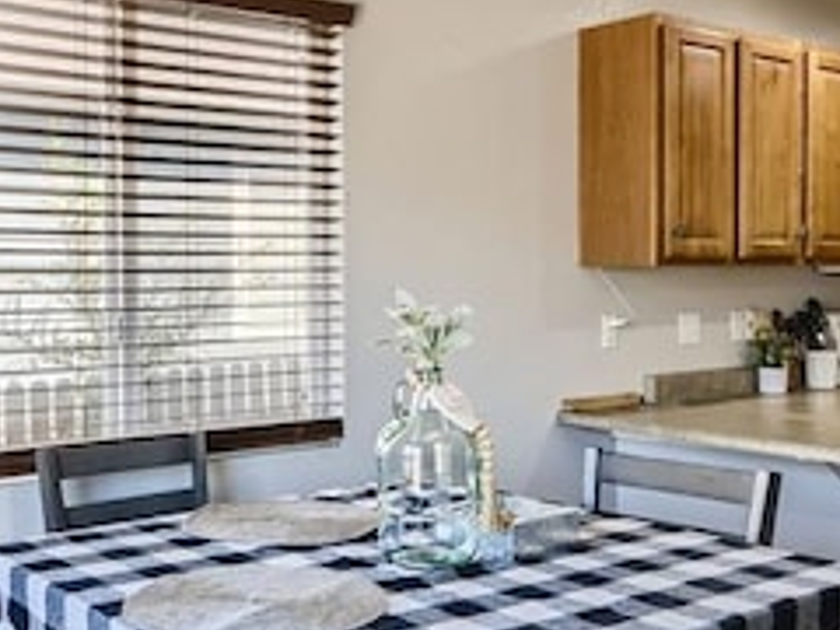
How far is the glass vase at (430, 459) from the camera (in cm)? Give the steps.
Endpoints: (428, 372), (431, 570)
Real size ≈ 34.5 cm
Size in pixels = √((431 − 428)² + (570 − 372)²) = 198 px
Focal length ≈ 1120 px
Distance = focal length × real size ÷ size in pixels = 1120 × 34.5 ÷ 198 = 195.2 cm
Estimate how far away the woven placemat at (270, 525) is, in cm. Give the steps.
Endpoints: (185, 522), (380, 522)
Real size ≈ 37.2 cm
Size in pixels = 380 − 185 = 195 px
Distance = focal length × real size ÷ size in pixels = 1120 × 37.2 ÷ 195 = 213.7 cm
